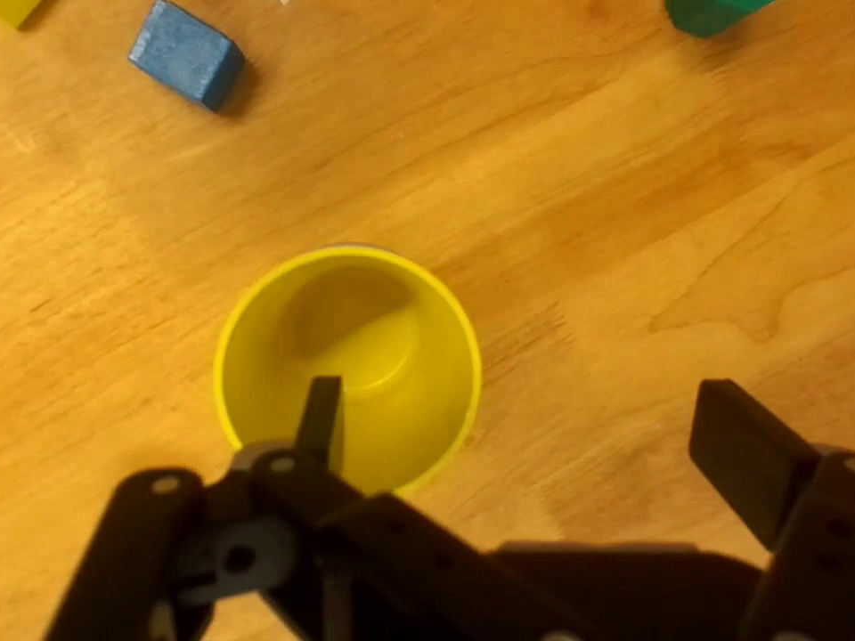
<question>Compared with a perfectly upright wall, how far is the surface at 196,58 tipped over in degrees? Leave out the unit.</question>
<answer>90</answer>
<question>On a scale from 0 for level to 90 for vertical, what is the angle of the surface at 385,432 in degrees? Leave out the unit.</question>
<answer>85</answer>
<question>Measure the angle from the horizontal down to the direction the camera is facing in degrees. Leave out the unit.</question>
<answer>80</answer>
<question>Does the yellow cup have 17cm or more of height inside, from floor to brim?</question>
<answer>No</answer>
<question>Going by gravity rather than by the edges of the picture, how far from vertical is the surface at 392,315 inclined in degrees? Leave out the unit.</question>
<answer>87</answer>
